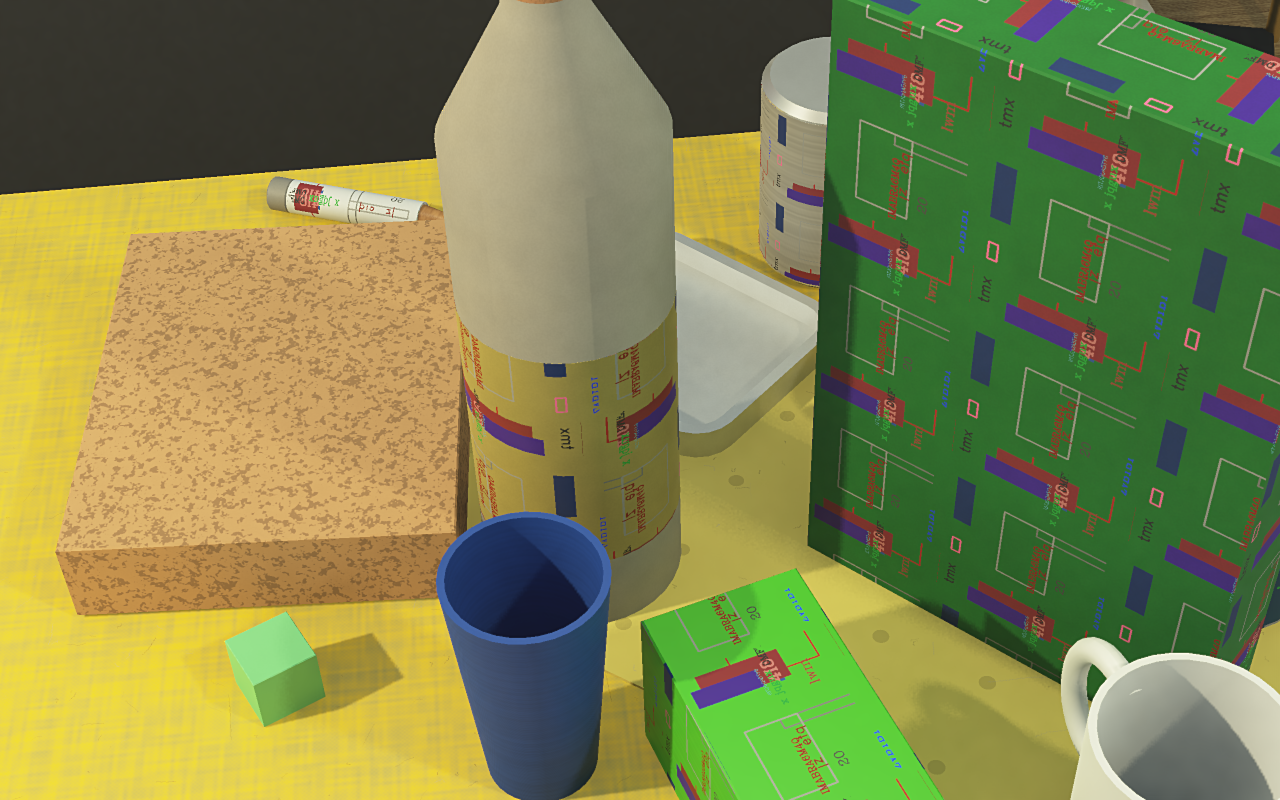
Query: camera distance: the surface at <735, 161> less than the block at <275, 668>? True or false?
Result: False.
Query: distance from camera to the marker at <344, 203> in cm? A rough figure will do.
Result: 104 centimeters.
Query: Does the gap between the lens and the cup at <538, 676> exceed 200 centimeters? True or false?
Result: False.
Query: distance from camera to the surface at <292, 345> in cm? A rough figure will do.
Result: 92 centimeters.
